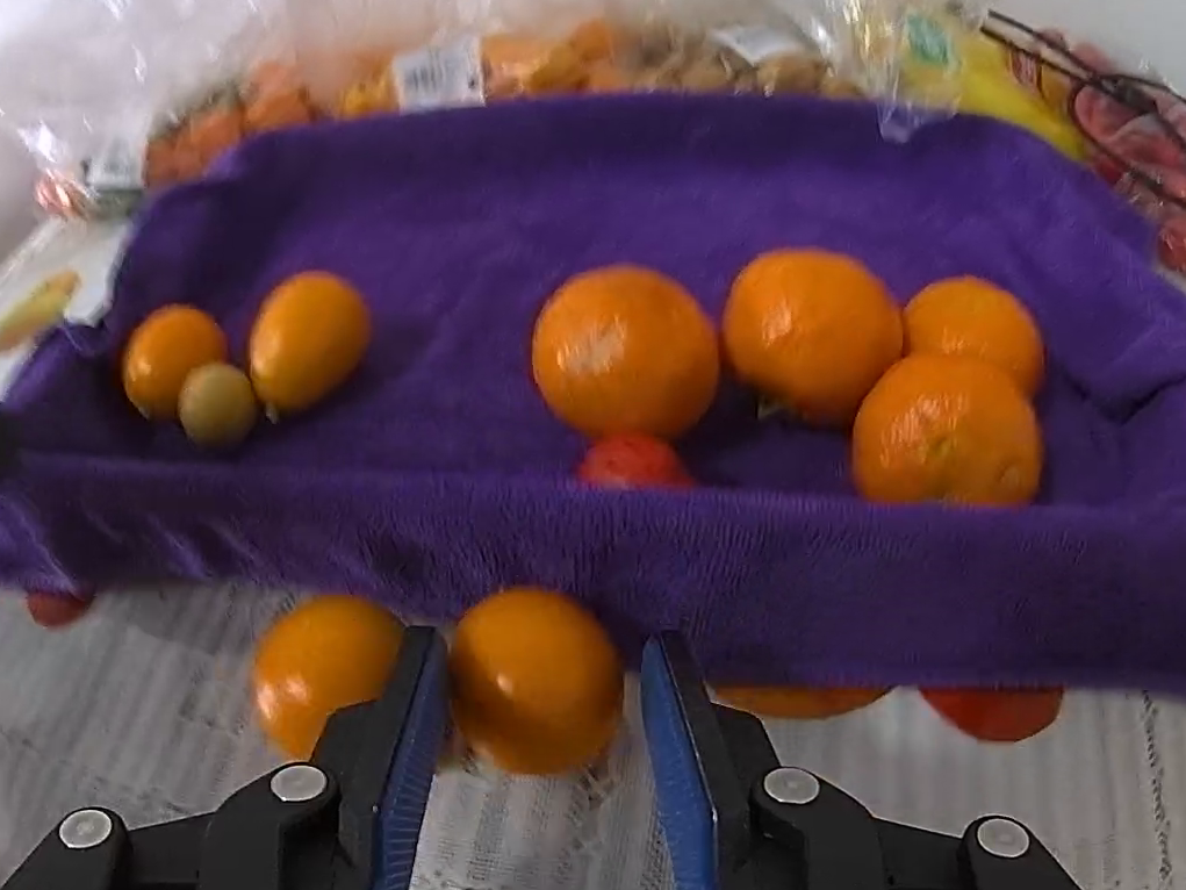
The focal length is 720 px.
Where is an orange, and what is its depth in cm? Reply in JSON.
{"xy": [538, 680], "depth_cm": 11.2}
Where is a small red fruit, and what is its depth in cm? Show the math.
Location: (631, 463)
Endpoints: (582, 461), (682, 462)
Apparent span = √((682 − 582)² + (462 − 461)²) = 100 px
Actual span ≈ 2.1 cm
Distance from the camera = focal length × actual span / apparent span = 720 × 2.1 / 100 = 15.1 cm
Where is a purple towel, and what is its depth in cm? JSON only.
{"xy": [648, 189], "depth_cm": 26.1}
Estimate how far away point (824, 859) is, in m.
0.063
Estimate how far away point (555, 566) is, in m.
0.129
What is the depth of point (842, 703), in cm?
12.9
